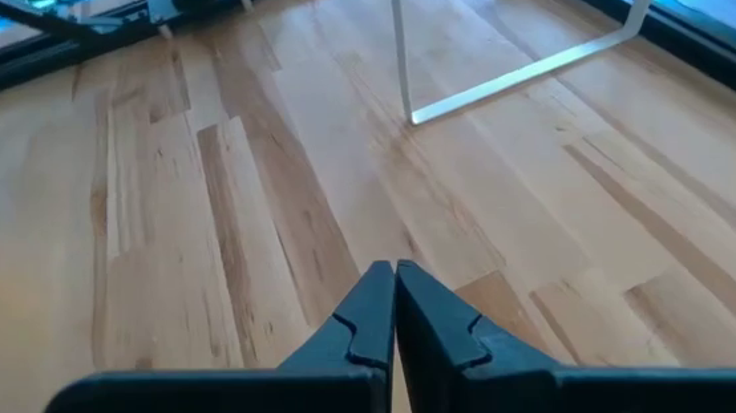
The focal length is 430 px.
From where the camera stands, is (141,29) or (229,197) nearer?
(229,197)

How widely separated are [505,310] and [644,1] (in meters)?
0.306

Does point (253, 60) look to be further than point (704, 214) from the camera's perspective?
Yes

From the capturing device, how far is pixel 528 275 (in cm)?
27.3

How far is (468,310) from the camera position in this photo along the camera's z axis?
78 mm

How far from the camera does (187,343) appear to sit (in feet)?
0.907

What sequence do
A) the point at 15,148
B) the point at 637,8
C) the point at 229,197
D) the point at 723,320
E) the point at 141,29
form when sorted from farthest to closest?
the point at 141,29
the point at 15,148
the point at 637,8
the point at 229,197
the point at 723,320

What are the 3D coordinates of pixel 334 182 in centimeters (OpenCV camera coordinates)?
(-2.7, -1.9, 34.3)

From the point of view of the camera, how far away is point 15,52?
52.9 centimetres

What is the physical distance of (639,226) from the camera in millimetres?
282

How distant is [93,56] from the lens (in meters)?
0.528

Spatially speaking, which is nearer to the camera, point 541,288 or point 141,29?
point 541,288

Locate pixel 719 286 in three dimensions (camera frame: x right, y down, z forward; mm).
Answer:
(202, 46, 252)

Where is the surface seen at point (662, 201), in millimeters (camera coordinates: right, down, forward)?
(195, -4, 290)

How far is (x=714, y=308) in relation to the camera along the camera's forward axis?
245 mm

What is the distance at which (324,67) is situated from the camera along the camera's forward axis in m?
0.441

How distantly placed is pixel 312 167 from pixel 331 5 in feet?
0.862

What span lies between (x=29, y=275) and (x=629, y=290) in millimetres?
428

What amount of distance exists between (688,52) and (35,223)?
57.7 cm

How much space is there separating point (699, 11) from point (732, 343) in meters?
0.299

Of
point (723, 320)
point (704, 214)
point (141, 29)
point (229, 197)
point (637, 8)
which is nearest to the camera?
point (723, 320)

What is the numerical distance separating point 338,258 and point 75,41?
47.2 cm

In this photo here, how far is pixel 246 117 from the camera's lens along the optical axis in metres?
0.410
